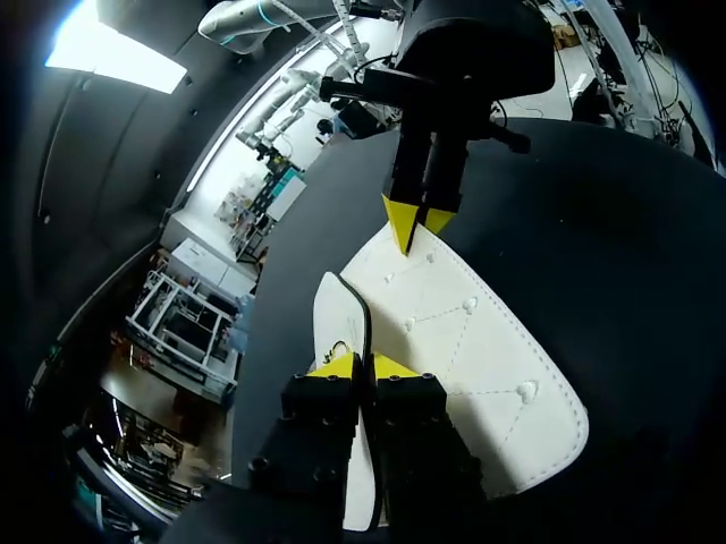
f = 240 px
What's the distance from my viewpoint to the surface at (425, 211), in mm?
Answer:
I'd say 153 mm.
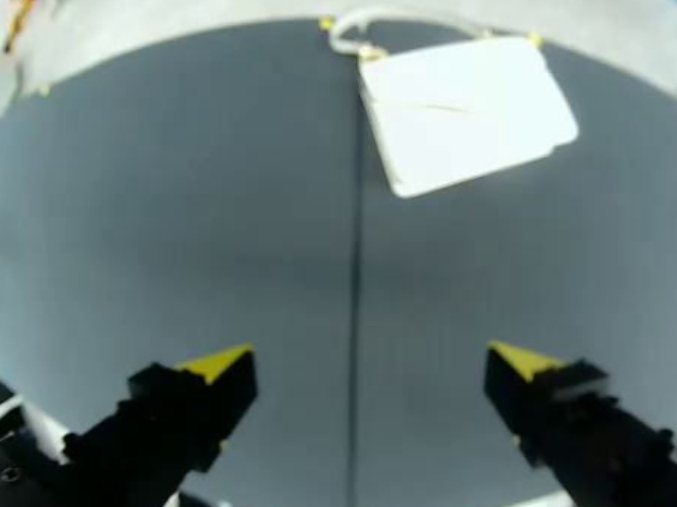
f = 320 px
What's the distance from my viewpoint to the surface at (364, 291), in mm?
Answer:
I'd say 326 mm.
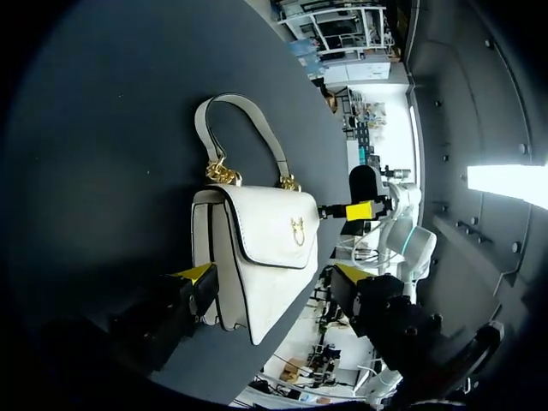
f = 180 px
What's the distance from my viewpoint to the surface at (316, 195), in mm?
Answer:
I'd say 496 mm.
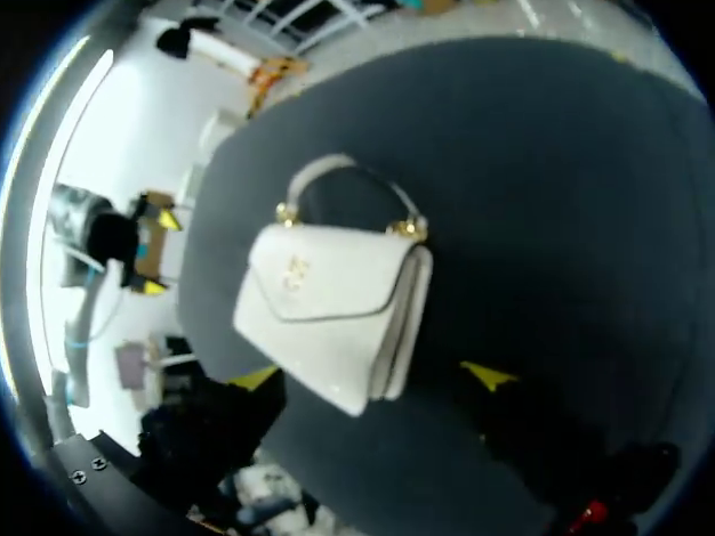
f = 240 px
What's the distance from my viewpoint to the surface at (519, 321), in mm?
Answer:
I'd say 144 mm.
